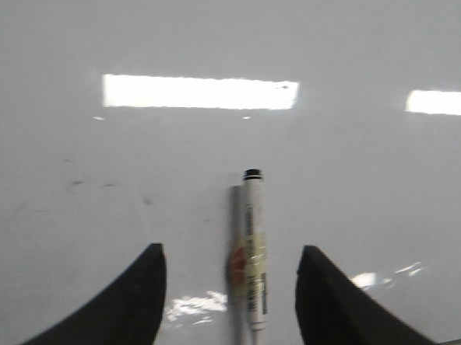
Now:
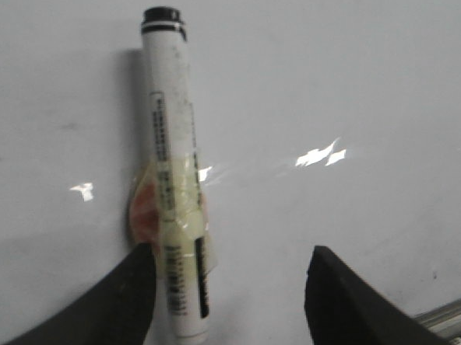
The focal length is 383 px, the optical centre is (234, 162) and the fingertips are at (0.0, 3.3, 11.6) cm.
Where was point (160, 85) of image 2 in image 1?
[251, 201]
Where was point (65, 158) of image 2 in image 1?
[203, 234]
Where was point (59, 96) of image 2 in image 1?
[204, 206]
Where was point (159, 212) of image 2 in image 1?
[245, 260]
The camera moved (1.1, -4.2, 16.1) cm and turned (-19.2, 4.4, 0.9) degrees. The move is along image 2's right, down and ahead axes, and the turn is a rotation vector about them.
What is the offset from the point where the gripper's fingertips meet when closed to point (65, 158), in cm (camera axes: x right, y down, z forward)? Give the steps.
In image 1: (203, 234)
Lens distortion: small
Corrected for the turn = (203, 234) rotated by (19.2, -4.4, -0.9) degrees = (173, 105)
Disparity in x = 173 − 65 = 108 px
Pixels from centre = 173 − 234 = -61 px
Depth = (focal length × move right − pixels from centre × move ahead) ÷ disparity = (383 × 1.1 − (-61) × 16.1) ÷ 108 = (421.3 − (-982.1)) ÷ 108 = 1403.4 ÷ 108 = 13.0 cm
Right of the camera = (x − centre x) × depth ÷ focal length = (65 − 234) × 13.0 ÷ 383 = -5.7 cm
Down from the camera = (y − centre y) × depth ÷ focal length = (158 − 162) × 13.0 ÷ 383 = -0.1 cm
Offset = (right, down, depth) − fingertips = (-5.7, -0.1, 13.0) − (0.0, 3.3, 11.6) = (-5.7, -3.4, 1.4) cm
Between the fingers? no
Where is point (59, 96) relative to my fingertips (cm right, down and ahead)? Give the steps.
In image 1: (204, 206)
Lens distortion: small
Corrected for the turn = (204, 206) rotated by (19.2, -4.4, -0.9) degrees = (173, 77)
Disparity in x = 173 − 59 = 114 px
Pixels from centre = 173 − 234 = -61 px
Depth = (focal length × move right − pixels from centre × move ahead) ÷ disparity = (383 × 1.1 − (-61) × 16.1) ÷ 114 = (421.3 − (-982.1)) ÷ 114 = 1403.4 ÷ 114 = 12.3 cm
Right of the camera = (x − centre x) × depth ÷ focal length = (59 − 234) × 12.3 ÷ 383 = -5.6 cm
Down from the camera = (y − centre y) × depth ÷ focal length = (96 − 162) × 12.3 ÷ 383 = -2.1 cm
Offset = (right, down, depth) − fingertips = (-5.6, -2.1, 12.3) − (0.0, 3.3, 11.6) = (-5.6, -5.4, 0.7) cm
Between the fingers? no
